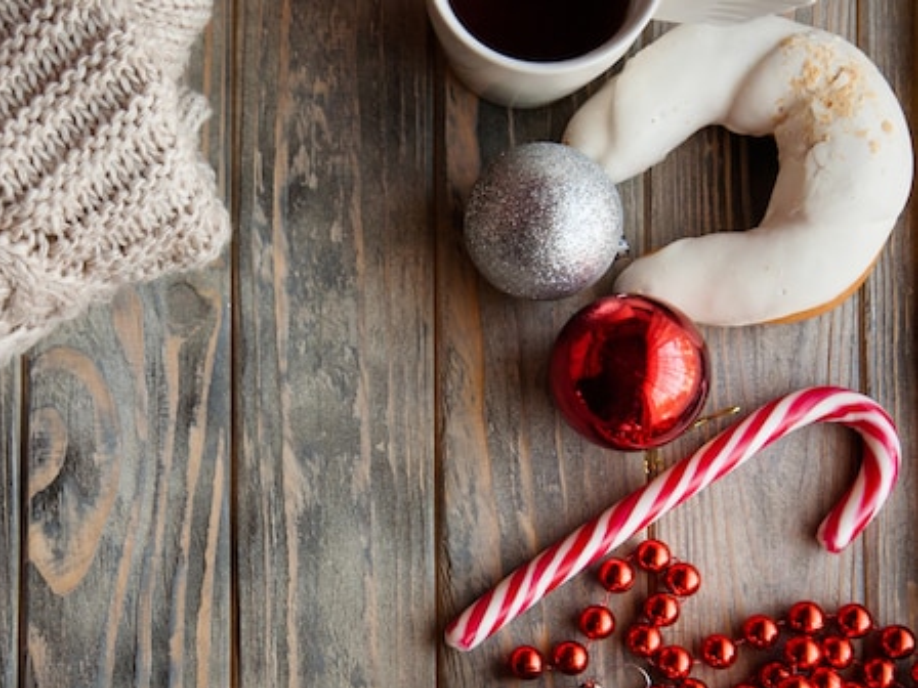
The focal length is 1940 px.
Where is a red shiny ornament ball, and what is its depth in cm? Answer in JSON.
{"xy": [630, 373], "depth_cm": 60.5}
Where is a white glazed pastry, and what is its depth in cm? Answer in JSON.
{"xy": [810, 177], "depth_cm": 61.8}
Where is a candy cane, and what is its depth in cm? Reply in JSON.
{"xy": [689, 486], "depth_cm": 62.6}
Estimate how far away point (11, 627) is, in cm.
63.4
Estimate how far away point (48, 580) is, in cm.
63.6
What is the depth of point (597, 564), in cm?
64.3
